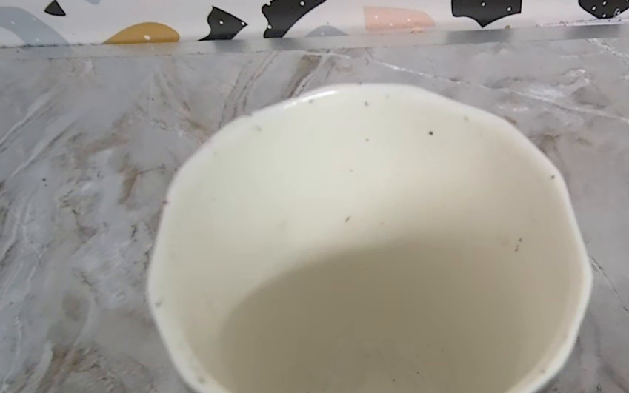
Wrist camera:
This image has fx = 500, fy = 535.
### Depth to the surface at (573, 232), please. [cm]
8.9 cm

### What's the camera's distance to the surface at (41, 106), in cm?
35.9 cm

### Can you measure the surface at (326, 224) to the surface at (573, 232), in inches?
2.4 in

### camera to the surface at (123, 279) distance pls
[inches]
11.3 in

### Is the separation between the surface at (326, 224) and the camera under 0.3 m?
Yes

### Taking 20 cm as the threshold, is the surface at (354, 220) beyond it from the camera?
No

